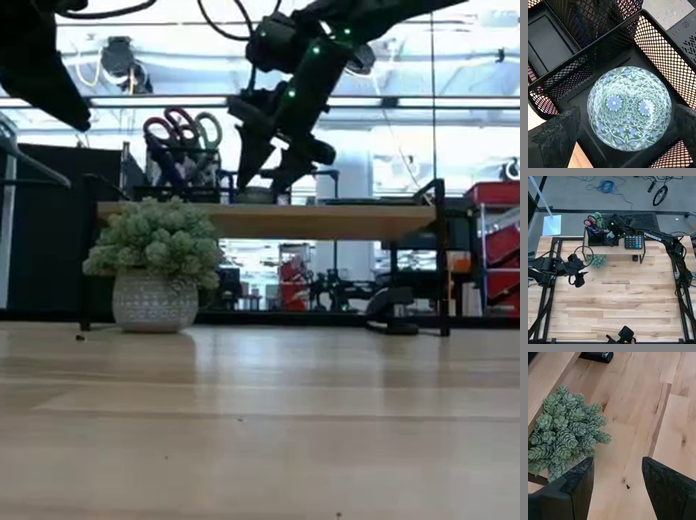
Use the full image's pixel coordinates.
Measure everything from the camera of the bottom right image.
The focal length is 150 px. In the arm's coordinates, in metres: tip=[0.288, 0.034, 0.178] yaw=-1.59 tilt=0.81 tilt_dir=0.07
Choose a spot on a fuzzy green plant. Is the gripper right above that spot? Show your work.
Fuzzy green plant: pixel (565, 436)
Going straight down, the gripper lands at: (621, 492)
Error right in the picture ~ -0.067 m
Error up in the picture ~ 0.054 m
Picture right, in the arm's axes = (cos(yaw), sin(yaw)) = (cos(-1.59), sin(-1.59)) = (-0.019, -1.000)
Picture up, in the arm's axes = (-sin(yaw), cos(yaw)) = (1.000, -0.019)
Move = error right * picture right + error up * picture up = -0.067 * (-0.019, -1.000) + 0.054 * (1.000, -0.019) = (0.055, 0.066) m
Target = tip + move = (0.288, 0.034) + (0.055, 0.066) = (0.343, 0.100) m
Length of the move = sqrt(0.055**2 + 0.066**2) = 0.086 m
Lined up (within 0.02 m)? 0.086 >= 0.02, so no
